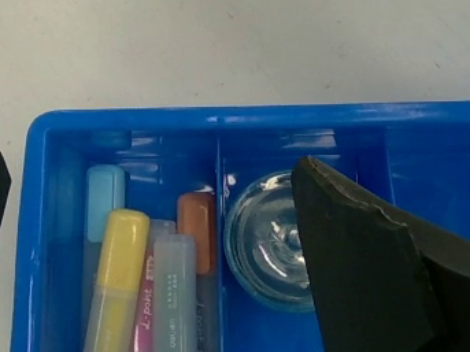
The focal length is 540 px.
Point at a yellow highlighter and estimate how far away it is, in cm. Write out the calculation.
Pixel: (111, 314)
Endpoints: (90, 317), (131, 325)
Size in the image = sqrt((131 - 90)^2 + (325 - 317)^2) = 42 px
True size ≈ 2.2 cm
Depth = focal length * true size / size in the image = 540 * 2.2 / 42 = 28.3 cm
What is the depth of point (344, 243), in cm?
10.8
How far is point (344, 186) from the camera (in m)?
0.12
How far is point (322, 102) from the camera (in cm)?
33.2
